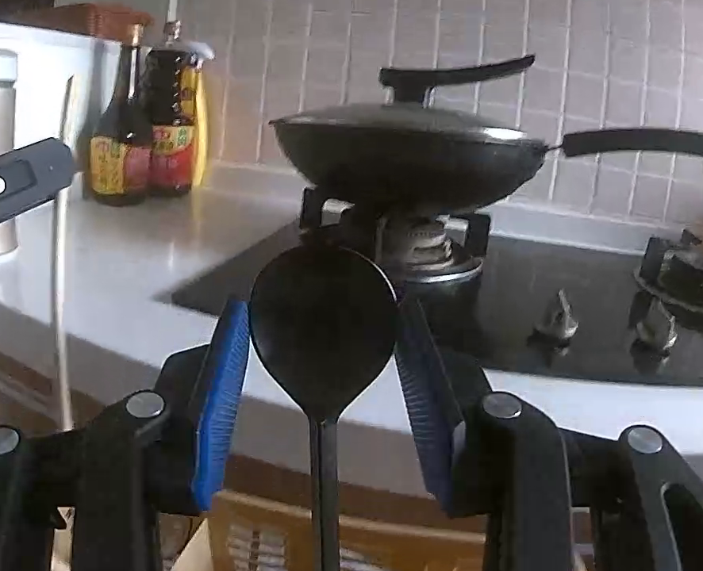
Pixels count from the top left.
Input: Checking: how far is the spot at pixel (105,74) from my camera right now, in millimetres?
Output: Roughly 656mm
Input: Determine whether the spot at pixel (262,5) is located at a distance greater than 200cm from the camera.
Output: Nope
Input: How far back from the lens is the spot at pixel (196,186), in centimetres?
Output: Roughly 84.2cm
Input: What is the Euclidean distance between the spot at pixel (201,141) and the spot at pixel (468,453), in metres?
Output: Roughly 0.832m
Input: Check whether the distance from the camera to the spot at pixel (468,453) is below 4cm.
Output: Nope
